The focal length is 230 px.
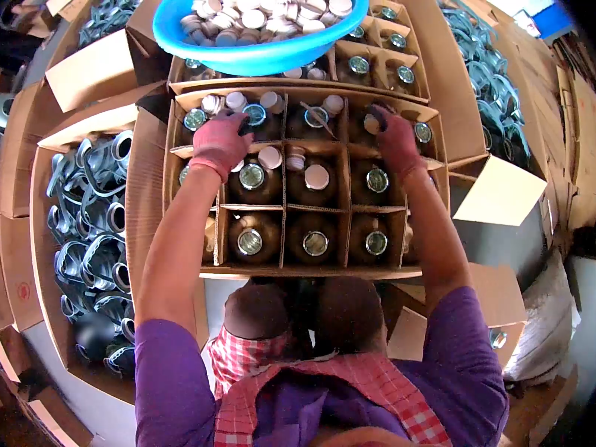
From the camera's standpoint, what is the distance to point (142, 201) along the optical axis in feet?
1.153

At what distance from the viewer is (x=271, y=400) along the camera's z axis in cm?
20.9

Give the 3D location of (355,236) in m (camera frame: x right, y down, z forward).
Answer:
(0.117, 0.027, 0.463)

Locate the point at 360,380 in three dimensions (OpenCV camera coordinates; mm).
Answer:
(73, 172, 206)

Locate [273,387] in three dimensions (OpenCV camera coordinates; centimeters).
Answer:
(-2.5, 19.6, 22.5)

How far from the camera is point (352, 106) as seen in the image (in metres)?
0.403

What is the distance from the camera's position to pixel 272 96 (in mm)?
397

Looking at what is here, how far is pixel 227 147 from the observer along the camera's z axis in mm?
316

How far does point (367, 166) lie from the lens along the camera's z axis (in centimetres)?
48.5

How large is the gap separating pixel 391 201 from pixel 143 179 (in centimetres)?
51.9

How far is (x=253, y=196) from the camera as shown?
1.422 ft

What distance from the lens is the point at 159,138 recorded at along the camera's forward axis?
0.386m

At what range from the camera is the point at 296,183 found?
0.456 metres
